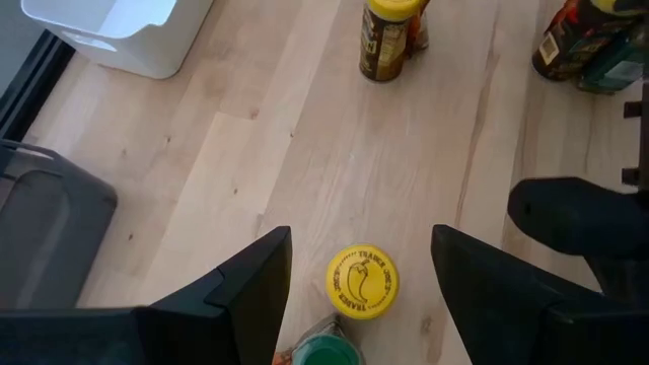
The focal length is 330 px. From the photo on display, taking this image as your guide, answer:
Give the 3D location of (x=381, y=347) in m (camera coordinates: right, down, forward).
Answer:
(0.050, 0.148, 0.301)

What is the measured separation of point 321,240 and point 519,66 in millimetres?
300

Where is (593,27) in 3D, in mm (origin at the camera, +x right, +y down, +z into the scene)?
(242, -143, 295)

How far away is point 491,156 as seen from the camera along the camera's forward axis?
34.6cm

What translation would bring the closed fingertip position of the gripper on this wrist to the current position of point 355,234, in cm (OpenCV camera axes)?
(1.8, 3.0, 22.1)

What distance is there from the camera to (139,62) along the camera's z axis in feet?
1.175

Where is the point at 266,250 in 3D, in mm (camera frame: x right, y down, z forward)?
(-15, 16, 83)

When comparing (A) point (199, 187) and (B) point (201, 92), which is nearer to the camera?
(A) point (199, 187)

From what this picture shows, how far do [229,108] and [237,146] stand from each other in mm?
48

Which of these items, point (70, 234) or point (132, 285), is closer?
point (70, 234)

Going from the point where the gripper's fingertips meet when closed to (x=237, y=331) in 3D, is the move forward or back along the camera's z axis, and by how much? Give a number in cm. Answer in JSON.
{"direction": "back", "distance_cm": 4.6}

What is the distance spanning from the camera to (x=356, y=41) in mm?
394

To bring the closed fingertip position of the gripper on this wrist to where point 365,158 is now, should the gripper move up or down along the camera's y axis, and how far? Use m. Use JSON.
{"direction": "up", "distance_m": 0.048}

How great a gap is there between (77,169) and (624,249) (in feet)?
1.339

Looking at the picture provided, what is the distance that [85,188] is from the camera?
307 mm

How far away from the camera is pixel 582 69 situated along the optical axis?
1.145 ft

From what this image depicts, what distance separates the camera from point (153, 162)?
14.23 inches

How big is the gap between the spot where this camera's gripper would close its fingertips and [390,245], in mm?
226

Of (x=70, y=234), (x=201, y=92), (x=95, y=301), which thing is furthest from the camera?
(x=201, y=92)

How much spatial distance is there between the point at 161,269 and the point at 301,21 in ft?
1.071

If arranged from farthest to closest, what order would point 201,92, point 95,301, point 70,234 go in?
point 201,92
point 95,301
point 70,234

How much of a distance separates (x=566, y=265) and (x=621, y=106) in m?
0.190

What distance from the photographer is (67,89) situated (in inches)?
15.47

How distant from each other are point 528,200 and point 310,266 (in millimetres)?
201

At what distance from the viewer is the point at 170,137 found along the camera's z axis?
369mm

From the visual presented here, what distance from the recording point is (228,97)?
0.380 metres

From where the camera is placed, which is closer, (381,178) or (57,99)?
(381,178)
